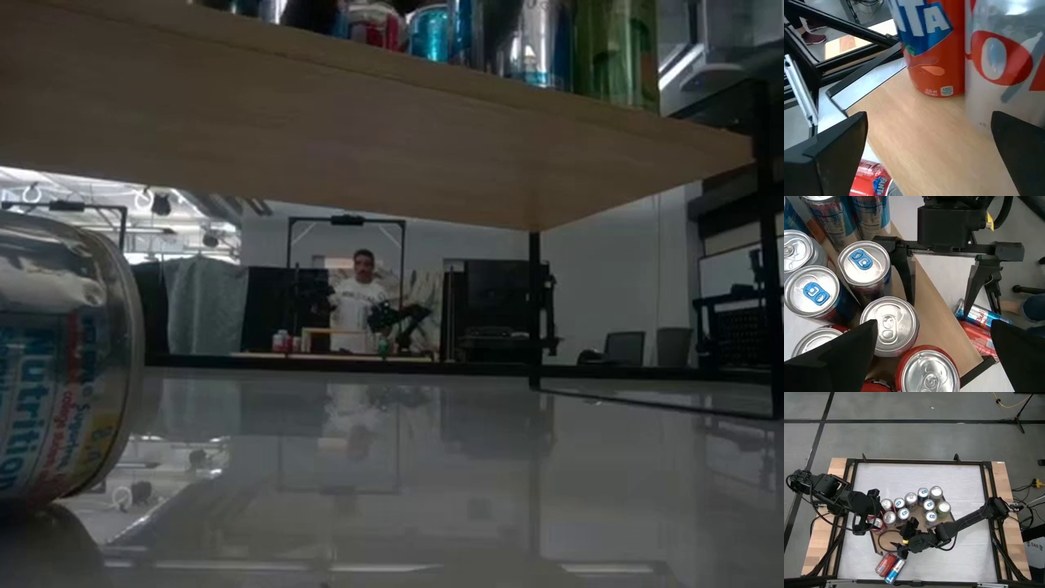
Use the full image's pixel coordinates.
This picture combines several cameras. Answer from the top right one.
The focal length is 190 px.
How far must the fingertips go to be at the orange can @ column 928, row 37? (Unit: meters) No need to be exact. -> Measured at the fingertips, my distance to the orange can @ column 928, row 37 is 0.06 meters.
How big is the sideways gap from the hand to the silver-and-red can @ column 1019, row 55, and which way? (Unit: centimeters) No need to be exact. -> The side offset from the fingertips to the silver-and-red can @ column 1019, row 55 works out to 4 centimeters right.
